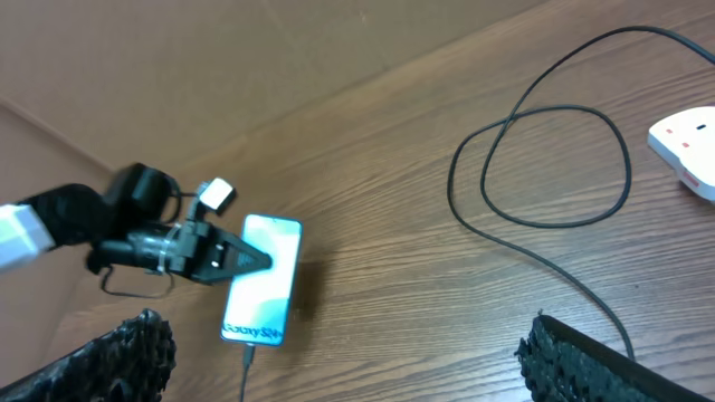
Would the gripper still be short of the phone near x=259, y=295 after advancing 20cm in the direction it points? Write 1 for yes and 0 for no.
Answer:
1
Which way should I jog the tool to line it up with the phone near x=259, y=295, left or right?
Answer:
left
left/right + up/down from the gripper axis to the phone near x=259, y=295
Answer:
left 11.9cm, down 22.4cm
